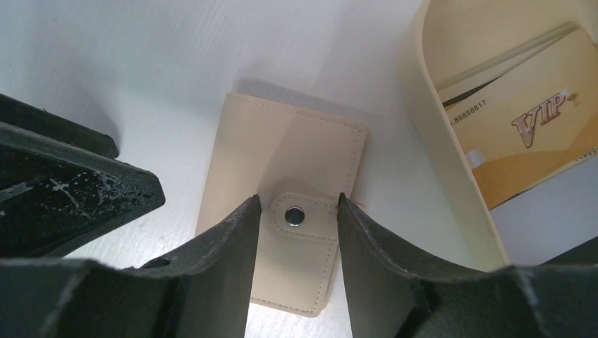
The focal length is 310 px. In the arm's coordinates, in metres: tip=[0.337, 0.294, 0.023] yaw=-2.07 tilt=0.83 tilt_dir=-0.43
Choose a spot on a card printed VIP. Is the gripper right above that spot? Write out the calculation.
Card printed VIP: pixel (537, 134)
Going straight down, the gripper lands at: (299, 201)
Gap right in the image ≈ 0.117 m
Gap up in the image ≈ 0.034 m
Image right, in the arm's axes = (cos(yaw), sin(yaw)) = (cos(-2.07), sin(-2.07)) = (-0.479, -0.878)
Image up, in the arm's axes = (-sin(yaw), cos(yaw)) = (0.878, -0.479)
Move = gap right * image right + gap up * image up = 0.117 * (-0.479, -0.878) + 0.034 * (0.878, -0.479) = (-0.026, -0.119) m
New position = tip + move = (0.337, 0.294) + (-0.026, -0.119) = (0.311, 0.175) m
Length of the move = sqrt((-0.026)^2 + (-0.119)^2) = 0.122 m
Lined up (within 0.02 m)? 0.122 >= 0.02, so no
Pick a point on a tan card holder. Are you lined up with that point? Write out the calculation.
Tan card holder: pixel (282, 151)
Going straight down, the gripper lands at: (299, 201)
Gap right in the image ≈ -0.009 m
Gap up in the image ≈ 0.026 m
Image right, in the arm's axes = (cos(yaw), sin(yaw)) = (cos(-2.07), sin(-2.07)) = (-0.479, -0.878)
Image up, in the arm's axes = (-sin(yaw), cos(yaw)) = (0.878, -0.479)
Move = gap right * image right + gap up * image up = -0.009 * (-0.479, -0.878) + 0.026 * (0.878, -0.479) = (0.027, -0.005) m
New position = tip + move = (0.337, 0.294) + (0.027, -0.005) = (0.364, 0.289) m
Length of the move = sqrt(0.027^2 + (-0.005)^2) = 0.027 m
Lined up (within 0.02 m)? 0.027 >= 0.02, so no
